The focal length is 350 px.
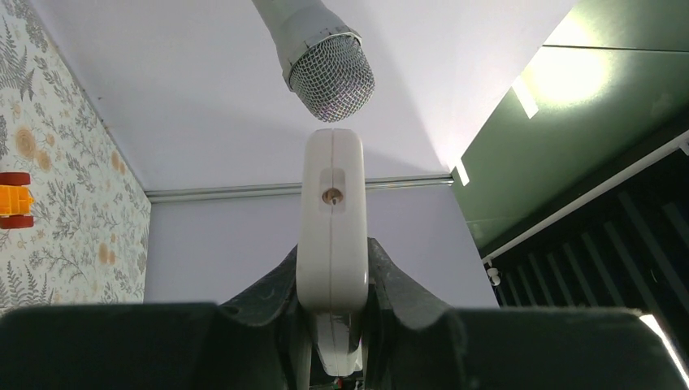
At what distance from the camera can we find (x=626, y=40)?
4.975ft

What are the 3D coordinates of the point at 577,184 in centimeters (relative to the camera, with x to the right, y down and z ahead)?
(144.4, -8.7, 216.3)

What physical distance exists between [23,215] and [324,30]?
0.420m

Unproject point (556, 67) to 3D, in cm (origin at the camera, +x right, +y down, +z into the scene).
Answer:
(95.4, -59.2, 156.5)

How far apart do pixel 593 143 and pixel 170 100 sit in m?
2.195

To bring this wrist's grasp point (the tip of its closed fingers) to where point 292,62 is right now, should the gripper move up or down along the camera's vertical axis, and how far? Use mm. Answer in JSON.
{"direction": "up", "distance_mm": 90}

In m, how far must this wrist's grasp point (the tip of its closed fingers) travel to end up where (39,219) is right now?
0.504

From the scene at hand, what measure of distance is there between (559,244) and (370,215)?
6.059ft

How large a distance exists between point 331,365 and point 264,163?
863mm

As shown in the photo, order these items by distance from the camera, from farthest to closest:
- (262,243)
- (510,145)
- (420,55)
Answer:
(510,145), (262,243), (420,55)

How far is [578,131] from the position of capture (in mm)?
1911

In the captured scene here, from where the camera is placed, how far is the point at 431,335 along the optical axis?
0.043 m

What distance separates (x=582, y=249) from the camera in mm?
2148

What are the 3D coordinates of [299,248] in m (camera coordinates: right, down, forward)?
(-0.012, 0.012, 0.088)

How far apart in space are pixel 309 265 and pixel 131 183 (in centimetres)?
87.1

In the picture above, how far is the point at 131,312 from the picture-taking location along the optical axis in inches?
1.33

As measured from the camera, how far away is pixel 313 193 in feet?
0.312

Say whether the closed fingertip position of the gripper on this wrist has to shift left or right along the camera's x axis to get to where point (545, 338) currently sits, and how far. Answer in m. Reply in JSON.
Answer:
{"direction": "right", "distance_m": 0.021}

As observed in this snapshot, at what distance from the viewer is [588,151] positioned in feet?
6.635

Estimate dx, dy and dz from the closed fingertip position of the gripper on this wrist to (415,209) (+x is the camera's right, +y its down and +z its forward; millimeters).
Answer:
(224, 15, 972)

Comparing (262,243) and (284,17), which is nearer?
(284,17)

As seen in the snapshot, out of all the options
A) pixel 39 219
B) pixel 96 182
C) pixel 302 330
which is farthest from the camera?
pixel 96 182

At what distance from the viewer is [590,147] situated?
2006 mm

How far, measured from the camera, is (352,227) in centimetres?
9.1

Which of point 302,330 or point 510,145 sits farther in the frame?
point 510,145

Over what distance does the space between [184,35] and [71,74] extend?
0.210 m

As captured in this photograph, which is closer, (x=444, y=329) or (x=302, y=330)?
(x=444, y=329)
